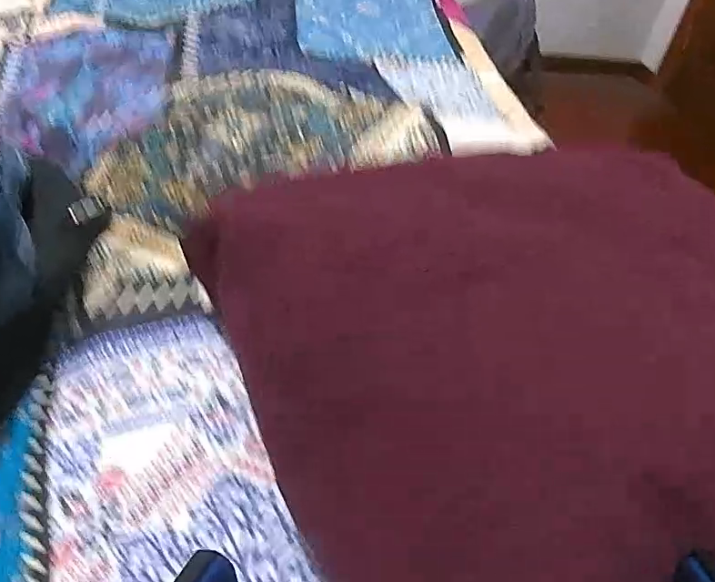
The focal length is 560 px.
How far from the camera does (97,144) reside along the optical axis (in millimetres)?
359

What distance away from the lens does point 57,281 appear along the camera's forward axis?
280 mm

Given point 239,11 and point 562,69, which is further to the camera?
point 562,69

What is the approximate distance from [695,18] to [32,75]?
2.127 m

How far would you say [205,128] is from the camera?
1.090 ft

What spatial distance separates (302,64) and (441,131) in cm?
27.8

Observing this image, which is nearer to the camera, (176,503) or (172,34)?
(176,503)

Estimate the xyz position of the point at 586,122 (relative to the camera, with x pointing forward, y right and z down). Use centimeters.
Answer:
(162.5, 69.4, -56.3)

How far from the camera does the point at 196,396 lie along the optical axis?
252 mm

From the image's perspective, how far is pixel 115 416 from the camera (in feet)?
0.811

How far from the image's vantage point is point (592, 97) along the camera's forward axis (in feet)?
5.819

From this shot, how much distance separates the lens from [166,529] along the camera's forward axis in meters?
0.202

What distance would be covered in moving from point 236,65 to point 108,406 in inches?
15.32

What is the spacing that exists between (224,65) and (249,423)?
0.407m

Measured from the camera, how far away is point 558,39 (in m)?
1.794

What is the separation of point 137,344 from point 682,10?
88.67 inches

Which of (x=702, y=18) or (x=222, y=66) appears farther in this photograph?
(x=702, y=18)

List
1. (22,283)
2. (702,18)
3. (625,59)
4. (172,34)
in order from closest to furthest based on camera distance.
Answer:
(22,283)
(172,34)
(702,18)
(625,59)

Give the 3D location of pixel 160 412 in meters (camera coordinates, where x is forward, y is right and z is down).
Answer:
(0.246, -0.093, 0.052)

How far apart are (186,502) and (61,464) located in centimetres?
7.5

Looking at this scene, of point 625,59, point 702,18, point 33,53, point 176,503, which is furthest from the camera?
point 625,59

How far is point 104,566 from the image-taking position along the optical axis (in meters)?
0.192

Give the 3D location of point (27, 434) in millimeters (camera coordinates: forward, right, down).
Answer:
(250, -176, 64)
